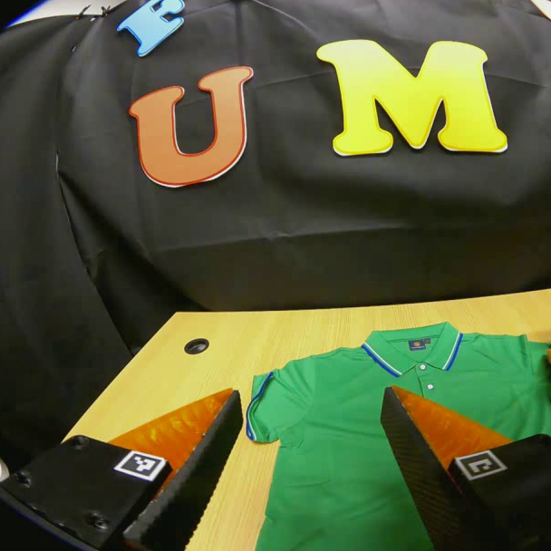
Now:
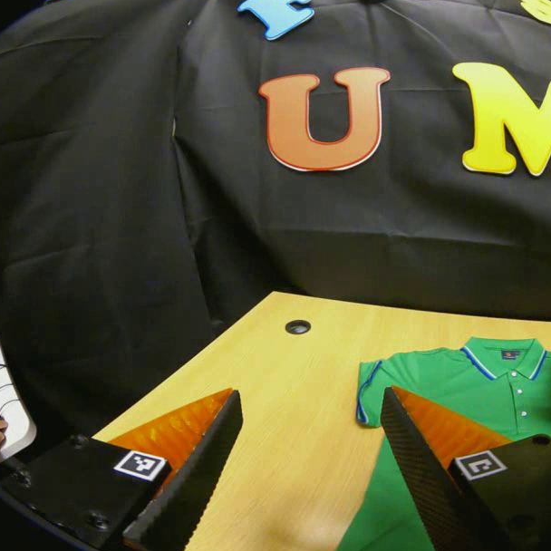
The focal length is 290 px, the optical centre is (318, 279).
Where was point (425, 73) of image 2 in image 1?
[291, 62]
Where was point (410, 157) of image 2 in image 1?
[279, 153]
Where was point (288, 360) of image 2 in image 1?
[187, 381]
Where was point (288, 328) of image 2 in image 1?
[187, 348]
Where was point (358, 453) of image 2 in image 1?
[255, 468]
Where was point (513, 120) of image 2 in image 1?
[385, 94]
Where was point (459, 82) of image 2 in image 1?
[325, 65]
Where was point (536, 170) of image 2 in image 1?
[418, 143]
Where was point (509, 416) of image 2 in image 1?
hidden
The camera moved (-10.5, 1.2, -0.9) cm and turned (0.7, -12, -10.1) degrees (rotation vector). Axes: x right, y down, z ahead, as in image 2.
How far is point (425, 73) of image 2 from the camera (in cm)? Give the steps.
In image 1: (291, 62)
Lens distortion: too large to triangulate
Depth by eye ≈ 42.0 cm
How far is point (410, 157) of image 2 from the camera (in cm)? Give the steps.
In image 1: (279, 153)
Lens distortion: too large to triangulate
Depth by eye ≈ 50.1 cm
